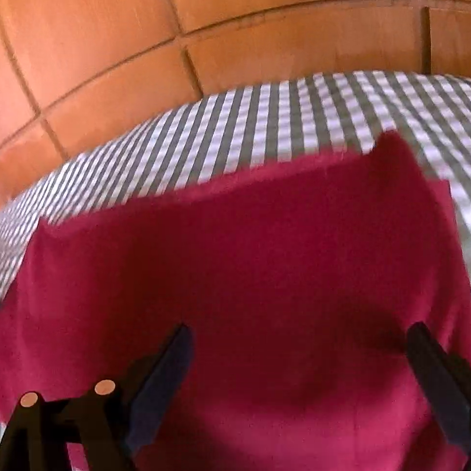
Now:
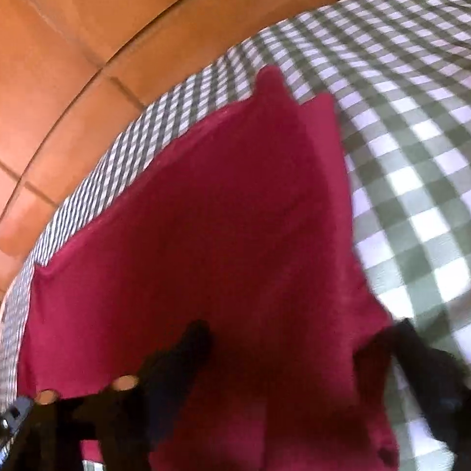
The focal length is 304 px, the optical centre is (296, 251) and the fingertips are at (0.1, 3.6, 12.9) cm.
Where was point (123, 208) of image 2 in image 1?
[186, 205]
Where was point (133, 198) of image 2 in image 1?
[203, 200]
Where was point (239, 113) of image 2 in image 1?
[360, 162]
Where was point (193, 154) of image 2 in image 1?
[294, 181]
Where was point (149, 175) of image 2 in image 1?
[234, 182]
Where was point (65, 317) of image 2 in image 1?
[71, 292]
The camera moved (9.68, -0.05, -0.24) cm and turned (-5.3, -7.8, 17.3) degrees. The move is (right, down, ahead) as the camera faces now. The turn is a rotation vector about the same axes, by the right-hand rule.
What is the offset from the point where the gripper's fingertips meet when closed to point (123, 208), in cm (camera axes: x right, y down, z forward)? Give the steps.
Same point in image 1: (186, 205)
Lens distortion: too large to triangulate
Depth by eye ≈ 25.2 cm
Right of the camera ≈ -16.3 cm
Down from the camera ≈ -4.0 cm
Offset = (right, down, depth) - fingertips = (-16.3, -4.0, 25.2) - (0.1, 3.6, 12.9) = (-16.4, -7.6, 12.3) cm
Between the fingers? no
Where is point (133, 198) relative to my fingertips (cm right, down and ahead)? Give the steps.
Same point in image 1: (203, 200)
Lens distortion: too large to triangulate
Depth by eye ≈ 24.7 cm
Right of the camera ≈ -14.9 cm
Down from the camera ≈ -4.8 cm
Offset = (right, down, depth) - fingertips = (-14.9, -4.8, 24.7) - (0.1, 3.6, 12.9) = (-15.0, -8.4, 11.8) cm
Between the fingers? no
